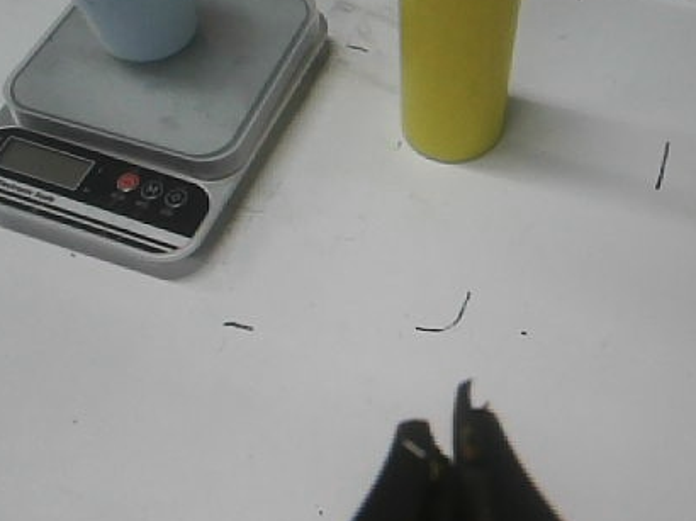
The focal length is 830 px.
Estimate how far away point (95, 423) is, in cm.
40.5
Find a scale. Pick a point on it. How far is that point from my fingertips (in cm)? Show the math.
Where the fingertips would meet: at (455, 482), depth ≈ 11.7 cm
Scale: at (121, 162), depth ≈ 46.2 cm
Forward = object depth - fingertip depth = 46.2 - 11.7 = 34.5 cm
Right of the fingertips ≈ -17.5 cm
Down from the fingertips ≈ -8.2 cm
Straight-line distance = sqrt(forward^2 + right^2 + down^2) = sqrt(34.5^2 + (-17.5)^2 + (-8.2)^2) = 39.5 cm
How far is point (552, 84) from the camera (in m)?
0.537
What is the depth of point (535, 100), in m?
0.528
